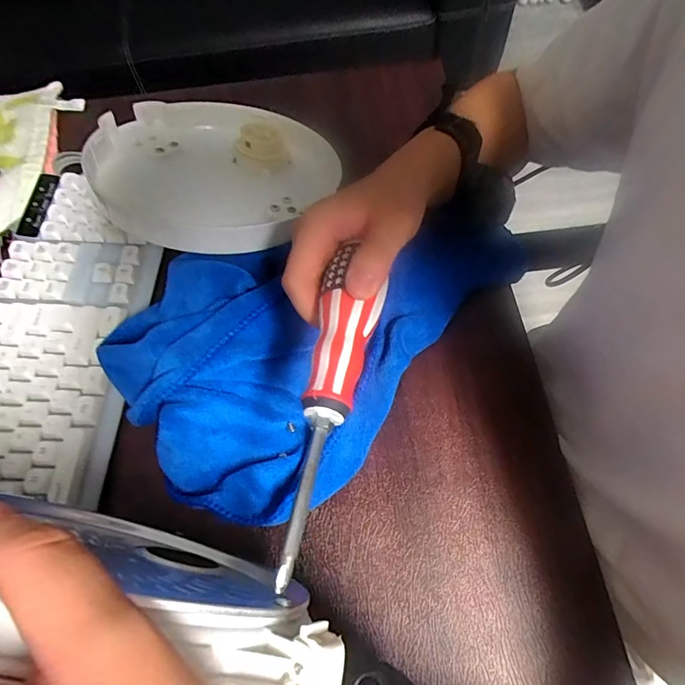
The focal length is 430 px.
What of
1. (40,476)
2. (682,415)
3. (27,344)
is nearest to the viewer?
(682,415)

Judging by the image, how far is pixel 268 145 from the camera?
39.2 cm

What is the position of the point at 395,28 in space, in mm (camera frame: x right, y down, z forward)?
(145, -860, 1188)

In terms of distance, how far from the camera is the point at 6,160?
17.56 inches

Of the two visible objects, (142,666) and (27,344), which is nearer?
(142,666)

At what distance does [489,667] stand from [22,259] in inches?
18.19

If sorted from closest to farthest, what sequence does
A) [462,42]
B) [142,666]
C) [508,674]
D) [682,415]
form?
[142,666]
[682,415]
[508,674]
[462,42]

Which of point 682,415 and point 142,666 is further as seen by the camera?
point 682,415

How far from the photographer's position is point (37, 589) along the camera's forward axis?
0.333 feet

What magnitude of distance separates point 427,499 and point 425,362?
101 millimetres

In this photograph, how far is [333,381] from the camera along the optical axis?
20.4 cm

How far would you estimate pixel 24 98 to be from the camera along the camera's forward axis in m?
0.49

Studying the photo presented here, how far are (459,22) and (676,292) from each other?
1295 mm

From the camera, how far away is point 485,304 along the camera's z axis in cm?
35.7

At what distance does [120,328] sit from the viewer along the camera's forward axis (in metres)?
0.34

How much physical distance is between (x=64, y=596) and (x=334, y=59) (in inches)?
52.31

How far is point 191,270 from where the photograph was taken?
0.33m

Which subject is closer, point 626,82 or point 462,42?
point 626,82

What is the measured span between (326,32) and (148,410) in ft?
3.94

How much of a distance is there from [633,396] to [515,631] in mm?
162

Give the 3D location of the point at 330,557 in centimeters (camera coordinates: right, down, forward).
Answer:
(-0.8, 14.3, 28.8)

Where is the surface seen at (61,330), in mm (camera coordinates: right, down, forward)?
(-224, -9, 347)

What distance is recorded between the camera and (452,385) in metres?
0.33
